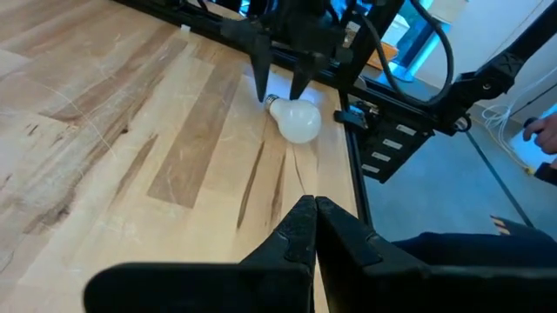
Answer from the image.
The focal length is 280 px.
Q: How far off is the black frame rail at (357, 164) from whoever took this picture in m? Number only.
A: 0.442
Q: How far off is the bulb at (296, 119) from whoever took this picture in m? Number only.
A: 0.399
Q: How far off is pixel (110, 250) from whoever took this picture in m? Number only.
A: 0.226
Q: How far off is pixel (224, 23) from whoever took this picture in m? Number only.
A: 0.357
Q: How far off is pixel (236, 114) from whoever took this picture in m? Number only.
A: 0.411
